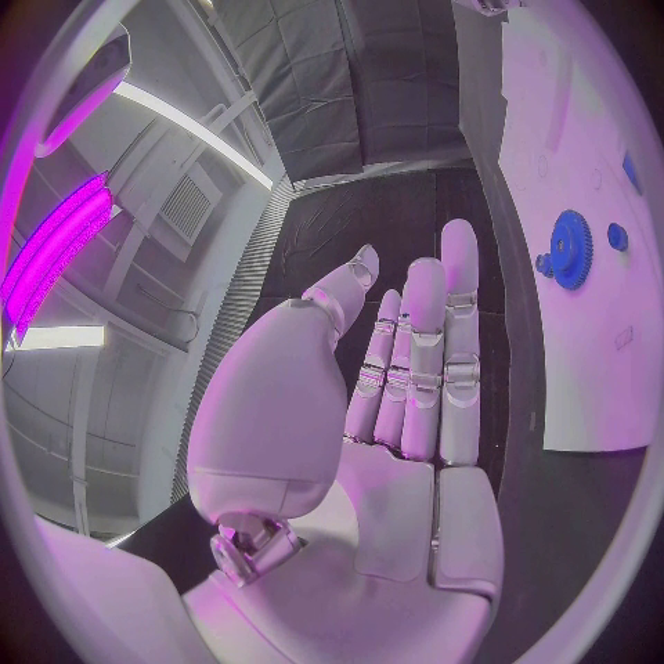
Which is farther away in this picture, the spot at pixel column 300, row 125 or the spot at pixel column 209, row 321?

spot at pixel column 209, row 321

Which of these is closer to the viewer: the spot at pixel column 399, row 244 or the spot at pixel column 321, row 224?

spot at pixel column 399, row 244

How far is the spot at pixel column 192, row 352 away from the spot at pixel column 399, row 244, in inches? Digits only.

63.2

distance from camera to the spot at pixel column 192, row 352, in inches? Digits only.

49.9

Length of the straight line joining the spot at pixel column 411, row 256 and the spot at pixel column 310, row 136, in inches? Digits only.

37.9

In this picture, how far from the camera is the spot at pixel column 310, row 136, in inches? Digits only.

39.7

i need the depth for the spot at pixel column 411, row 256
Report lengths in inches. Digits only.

32.3

